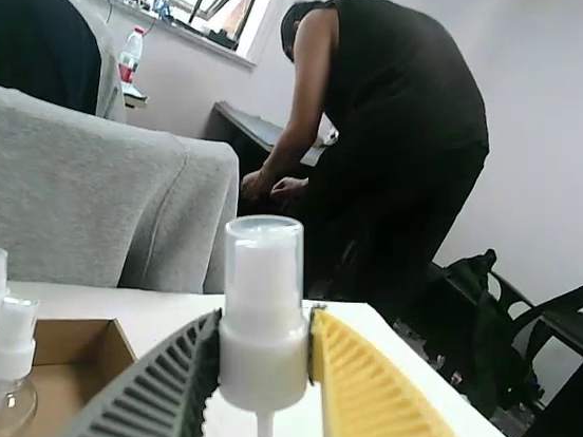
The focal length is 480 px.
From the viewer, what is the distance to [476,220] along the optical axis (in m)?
2.714

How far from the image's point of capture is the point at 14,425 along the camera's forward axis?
0.864 ft

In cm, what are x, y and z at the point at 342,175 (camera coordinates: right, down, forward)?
(11.3, -9.4, 105.2)

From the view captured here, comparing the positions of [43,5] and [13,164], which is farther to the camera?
[43,5]

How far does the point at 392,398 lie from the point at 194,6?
2.408m

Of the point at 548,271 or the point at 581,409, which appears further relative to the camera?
the point at 548,271

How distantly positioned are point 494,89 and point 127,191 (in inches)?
106.94

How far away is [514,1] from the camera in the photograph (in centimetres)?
270.6

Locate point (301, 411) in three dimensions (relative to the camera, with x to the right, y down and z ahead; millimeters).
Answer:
(11, 204, 503)

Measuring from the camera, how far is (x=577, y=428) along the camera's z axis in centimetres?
133.4

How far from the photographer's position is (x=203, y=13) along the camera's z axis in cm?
225.5

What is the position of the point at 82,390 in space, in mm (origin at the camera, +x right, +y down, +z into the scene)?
(-177, 146, 398)

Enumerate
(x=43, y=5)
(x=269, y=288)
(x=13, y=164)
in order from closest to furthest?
(x=269, y=288)
(x=13, y=164)
(x=43, y=5)

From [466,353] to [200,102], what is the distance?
1.706 meters

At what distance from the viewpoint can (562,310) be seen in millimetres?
1531

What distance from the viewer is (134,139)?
46.6 centimetres

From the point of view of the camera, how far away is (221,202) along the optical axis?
0.561m

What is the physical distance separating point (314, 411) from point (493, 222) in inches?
93.99

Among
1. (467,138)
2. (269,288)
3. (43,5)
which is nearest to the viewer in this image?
(269,288)

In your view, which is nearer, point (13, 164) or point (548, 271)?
point (13, 164)

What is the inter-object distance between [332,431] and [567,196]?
262.1cm

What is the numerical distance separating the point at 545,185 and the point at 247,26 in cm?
168.7

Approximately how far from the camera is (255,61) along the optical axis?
2.457m
